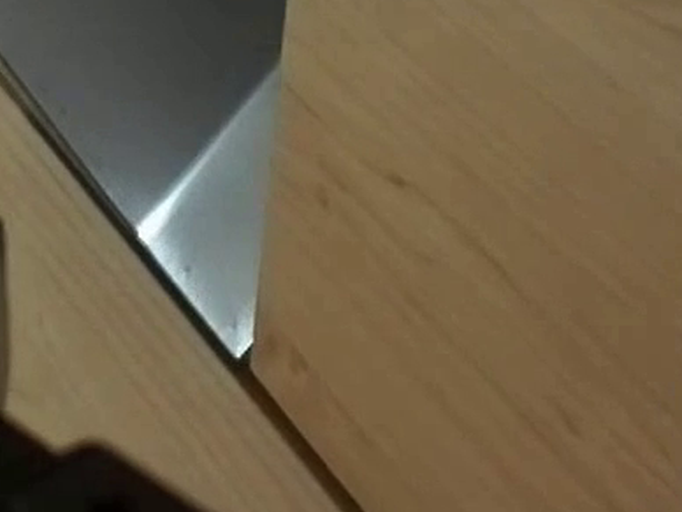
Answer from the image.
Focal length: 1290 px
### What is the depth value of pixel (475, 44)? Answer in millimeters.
roughly 277 mm

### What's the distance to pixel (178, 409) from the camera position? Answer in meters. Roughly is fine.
roughly 0.48 m

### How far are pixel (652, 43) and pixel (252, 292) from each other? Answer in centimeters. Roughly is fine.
roughly 26 cm

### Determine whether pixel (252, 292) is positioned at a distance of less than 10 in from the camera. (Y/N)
N

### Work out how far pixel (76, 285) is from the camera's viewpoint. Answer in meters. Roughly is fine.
roughly 0.51 m

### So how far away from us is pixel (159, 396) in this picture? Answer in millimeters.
roughly 489 mm

